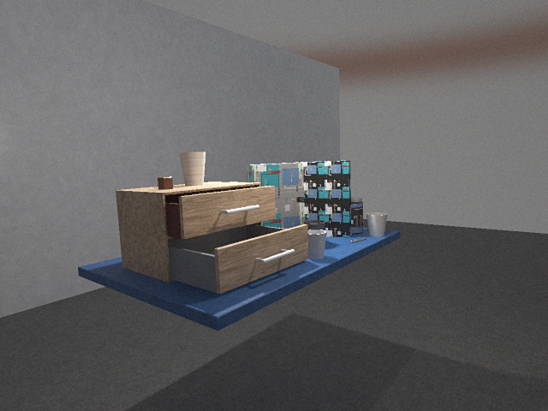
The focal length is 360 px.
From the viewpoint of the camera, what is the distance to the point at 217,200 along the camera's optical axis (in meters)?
0.958

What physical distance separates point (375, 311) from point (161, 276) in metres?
1.863

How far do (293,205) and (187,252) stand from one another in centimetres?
49.4

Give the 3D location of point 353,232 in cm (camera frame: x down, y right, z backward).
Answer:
(10.6, 31.2, -143.5)

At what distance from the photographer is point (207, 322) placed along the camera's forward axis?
73.8 centimetres

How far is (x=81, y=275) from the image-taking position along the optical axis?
1102mm

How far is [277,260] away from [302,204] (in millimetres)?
367

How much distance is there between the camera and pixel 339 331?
85.89 inches

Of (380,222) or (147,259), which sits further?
(380,222)

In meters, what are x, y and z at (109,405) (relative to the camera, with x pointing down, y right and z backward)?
(0.869, -0.717, -1.586)

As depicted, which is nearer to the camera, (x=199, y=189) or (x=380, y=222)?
(x=199, y=189)

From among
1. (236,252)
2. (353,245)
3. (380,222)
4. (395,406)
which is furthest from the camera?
(395,406)

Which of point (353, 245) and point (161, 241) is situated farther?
point (353, 245)

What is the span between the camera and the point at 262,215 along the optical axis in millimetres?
1099

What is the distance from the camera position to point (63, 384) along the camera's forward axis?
1754mm

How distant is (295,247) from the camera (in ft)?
3.389

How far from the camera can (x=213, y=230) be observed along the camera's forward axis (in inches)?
37.59

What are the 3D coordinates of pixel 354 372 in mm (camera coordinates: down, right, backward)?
(807, 388, -1768)

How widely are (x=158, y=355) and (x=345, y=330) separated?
1.081m

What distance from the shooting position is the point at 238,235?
1.197 metres

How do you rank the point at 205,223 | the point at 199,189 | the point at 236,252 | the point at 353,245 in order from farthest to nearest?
the point at 353,245, the point at 199,189, the point at 205,223, the point at 236,252

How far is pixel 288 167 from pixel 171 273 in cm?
54.2

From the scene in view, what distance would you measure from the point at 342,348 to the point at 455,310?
94.4 centimetres
